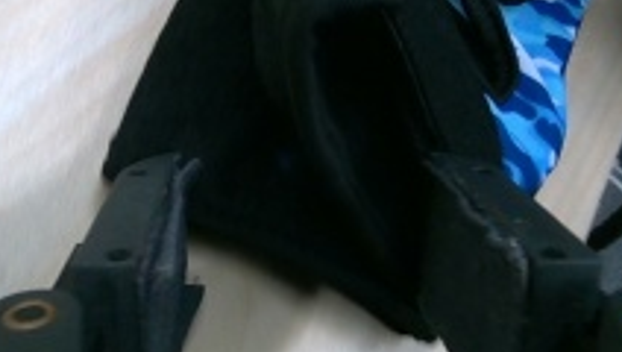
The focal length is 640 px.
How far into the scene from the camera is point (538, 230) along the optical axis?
7.4cm

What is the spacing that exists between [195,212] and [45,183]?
29 millimetres

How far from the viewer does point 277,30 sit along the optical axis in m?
0.086

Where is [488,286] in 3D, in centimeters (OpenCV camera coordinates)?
(2.0, 1.3, 7.6)

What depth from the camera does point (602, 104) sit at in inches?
7.24

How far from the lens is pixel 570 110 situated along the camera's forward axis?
6.93 inches

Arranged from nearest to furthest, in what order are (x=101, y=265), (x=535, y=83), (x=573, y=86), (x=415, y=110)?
(x=101, y=265) → (x=415, y=110) → (x=535, y=83) → (x=573, y=86)

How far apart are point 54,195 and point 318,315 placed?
5.3 cm

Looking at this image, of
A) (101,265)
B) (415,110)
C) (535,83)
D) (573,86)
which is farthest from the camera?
(573,86)

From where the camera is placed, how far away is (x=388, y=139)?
0.319 ft

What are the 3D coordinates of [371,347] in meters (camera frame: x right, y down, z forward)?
(0.011, 0.033, 0.123)

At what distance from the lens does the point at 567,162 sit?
0.551ft

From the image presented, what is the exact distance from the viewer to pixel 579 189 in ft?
0.545

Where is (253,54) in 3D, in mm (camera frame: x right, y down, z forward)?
(-9, -19, 99)

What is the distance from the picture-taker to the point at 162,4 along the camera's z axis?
12.9 centimetres

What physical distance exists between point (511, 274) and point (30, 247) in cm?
7.3

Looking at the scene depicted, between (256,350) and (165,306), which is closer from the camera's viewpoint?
(165,306)

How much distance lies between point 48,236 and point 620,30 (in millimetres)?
178

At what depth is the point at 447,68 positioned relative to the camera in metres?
0.097

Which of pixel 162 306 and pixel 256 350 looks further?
pixel 256 350

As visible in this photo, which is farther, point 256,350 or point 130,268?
point 256,350

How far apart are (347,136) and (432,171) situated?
1.3 centimetres
